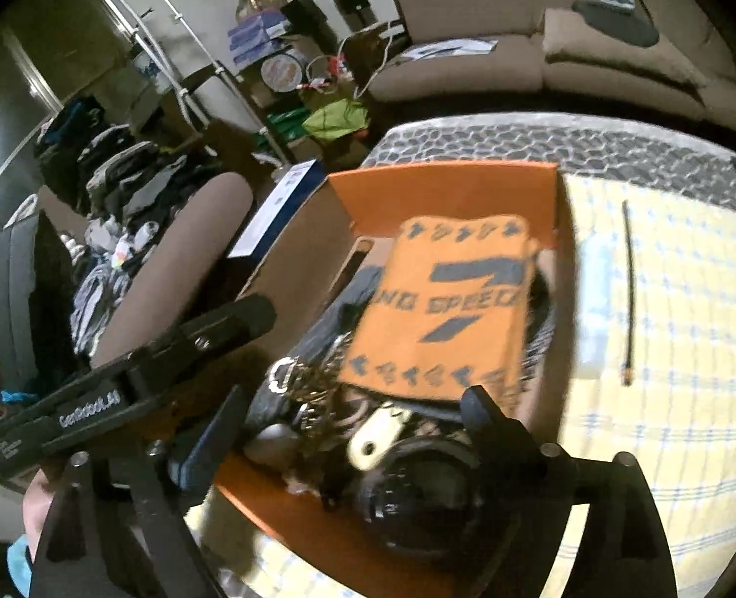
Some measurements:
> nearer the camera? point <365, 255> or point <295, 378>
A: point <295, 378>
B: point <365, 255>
A: point <295, 378>
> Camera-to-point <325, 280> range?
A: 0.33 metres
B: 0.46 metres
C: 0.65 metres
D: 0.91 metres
A: 0.33 metres
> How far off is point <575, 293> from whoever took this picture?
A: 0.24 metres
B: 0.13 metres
B: 0.13 metres
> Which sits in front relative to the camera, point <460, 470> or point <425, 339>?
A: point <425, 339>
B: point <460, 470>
B: point <460, 470>
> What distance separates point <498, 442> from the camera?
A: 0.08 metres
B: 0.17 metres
A: 0.08 metres
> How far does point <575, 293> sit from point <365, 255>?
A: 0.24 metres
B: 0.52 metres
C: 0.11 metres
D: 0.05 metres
A: 0.24 metres
